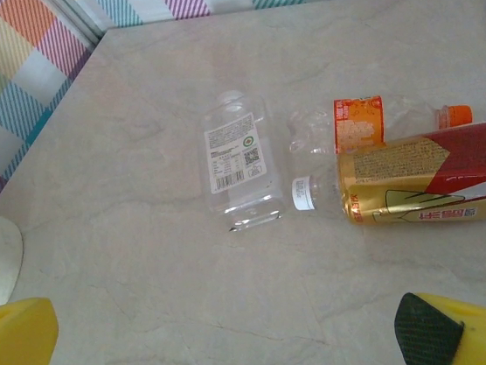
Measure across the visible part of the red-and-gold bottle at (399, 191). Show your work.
Actual size ≈ 6.4 cm
Endpoints: (397, 140), (401, 221)
Size in the image = √((401 - 397)² + (221 - 140)²) = 81 px
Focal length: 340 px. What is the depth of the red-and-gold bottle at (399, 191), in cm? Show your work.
Depth = focal length · actual size / size in the image = 340 · 6.4 / 81 = 26.9 cm
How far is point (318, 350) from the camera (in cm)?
28.3
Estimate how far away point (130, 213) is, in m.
0.457
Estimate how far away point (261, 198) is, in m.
0.321
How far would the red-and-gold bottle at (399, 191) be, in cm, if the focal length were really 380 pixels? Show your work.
Depth = focal length · actual size / size in the image = 380 · 6.4 / 81 = 30.0 cm
